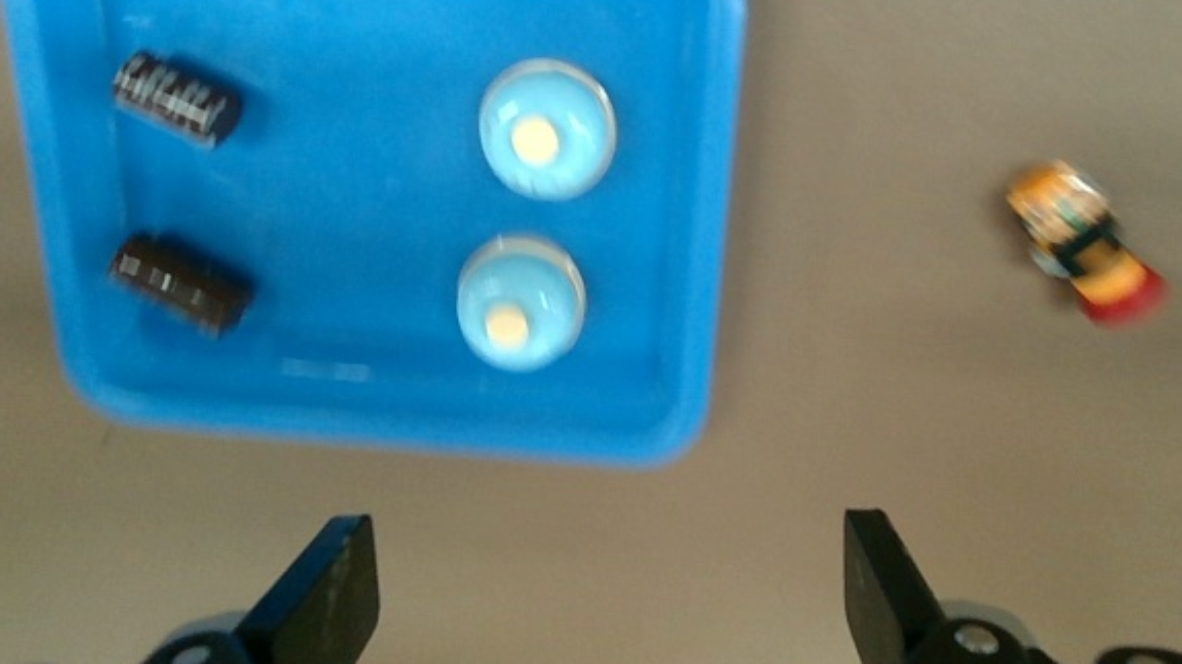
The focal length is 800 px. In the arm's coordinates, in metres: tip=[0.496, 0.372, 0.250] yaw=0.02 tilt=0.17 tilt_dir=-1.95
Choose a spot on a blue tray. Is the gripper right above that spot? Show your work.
Blue tray: pixel (362, 19)
Where the gripper would land: (667, 222)
Offset right in the picture ≈ -0.146 m
Offset up in the picture ≈ 0.102 m
Picture right, in the arm's axes = (cos(yaw), sin(yaw)) = (cos(0.02), sin(0.02)) = (1.000, 0.020)
Picture up, in the arm's axes = (-sin(yaw), cos(yaw)) = (-0.020, 1.000)
Move = offset right × picture right + offset up × picture up = -0.146 × (1.000, 0.020) + 0.102 × (-0.020, 1.000) = (-0.148, 0.099) m
New position = tip + move = (0.496, 0.372) + (-0.148, 0.099) = (0.348, 0.471) m
Distance to move = √((-0.148)² + 0.099²) = 0.178 m
Lined up (within 0.02 m)? 0.178 ≥ 0.02, so no
